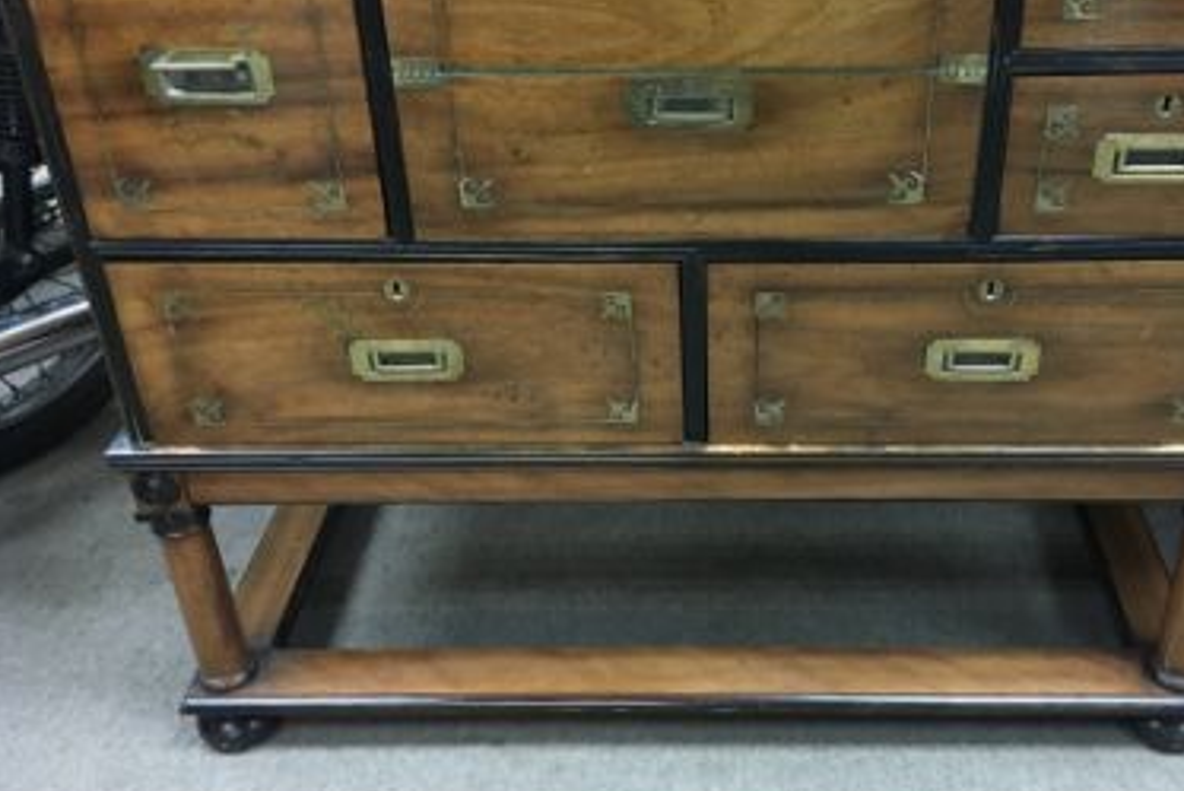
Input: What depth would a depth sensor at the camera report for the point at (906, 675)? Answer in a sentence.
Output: The point at (906, 675) has a depth from the camera of 1.84 m.
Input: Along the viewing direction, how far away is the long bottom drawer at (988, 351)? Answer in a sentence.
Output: The long bottom drawer at (988, 351) has a depth from the camera of 1.65 m.
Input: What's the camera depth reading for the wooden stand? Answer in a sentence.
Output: In camera coordinates, the wooden stand has a depth of 1.84 m.
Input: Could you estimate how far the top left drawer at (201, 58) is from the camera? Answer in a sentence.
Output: Seen from the camera, the top left drawer at (201, 58) lies at a depth of 1.53 m.
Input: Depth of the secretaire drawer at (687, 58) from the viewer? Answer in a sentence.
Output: From where the picture was taken, the secretaire drawer at (687, 58) is about 1.52 m away.
